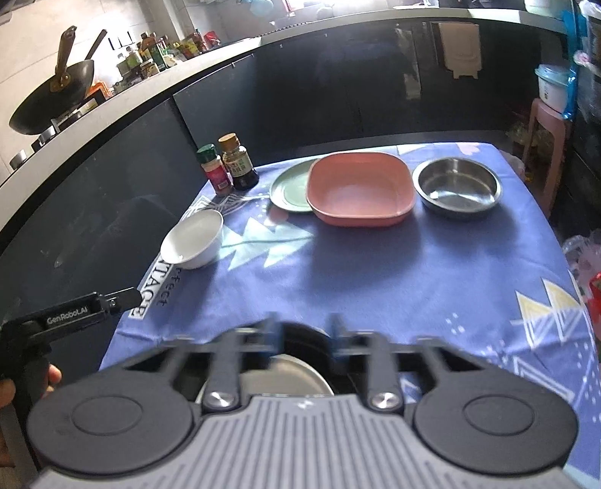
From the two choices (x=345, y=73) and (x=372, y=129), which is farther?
(x=372, y=129)

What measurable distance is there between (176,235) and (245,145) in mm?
691

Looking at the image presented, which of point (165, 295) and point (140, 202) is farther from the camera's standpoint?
point (140, 202)

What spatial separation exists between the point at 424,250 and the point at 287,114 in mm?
1360

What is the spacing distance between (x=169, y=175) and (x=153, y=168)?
60mm

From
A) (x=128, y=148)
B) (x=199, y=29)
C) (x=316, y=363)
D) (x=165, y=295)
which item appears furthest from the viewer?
(x=199, y=29)

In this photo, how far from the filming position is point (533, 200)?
292 mm

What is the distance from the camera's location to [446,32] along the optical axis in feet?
2.756

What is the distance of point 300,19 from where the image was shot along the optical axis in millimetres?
1332

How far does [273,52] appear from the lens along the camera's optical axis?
46.53 inches

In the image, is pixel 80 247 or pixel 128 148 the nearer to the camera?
pixel 80 247

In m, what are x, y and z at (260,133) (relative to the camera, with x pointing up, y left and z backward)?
(0.470, 0.171, -1.123)

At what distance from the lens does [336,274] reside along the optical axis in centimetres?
31.2

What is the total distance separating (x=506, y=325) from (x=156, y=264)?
47.8 centimetres

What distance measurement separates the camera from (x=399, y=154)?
1.454ft

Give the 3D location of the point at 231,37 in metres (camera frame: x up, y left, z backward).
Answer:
(1.424, 0.477, -1.516)

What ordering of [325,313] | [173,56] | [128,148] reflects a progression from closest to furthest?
[325,313]
[128,148]
[173,56]

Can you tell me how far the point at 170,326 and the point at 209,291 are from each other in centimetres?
6.9

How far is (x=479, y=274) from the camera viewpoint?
25.3 centimetres

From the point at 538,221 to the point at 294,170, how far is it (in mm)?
400

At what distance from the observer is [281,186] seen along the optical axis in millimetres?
470

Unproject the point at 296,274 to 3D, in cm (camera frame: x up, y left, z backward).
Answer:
(-3.5, 0.5, -32.9)

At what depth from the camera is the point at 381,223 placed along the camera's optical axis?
0.325m
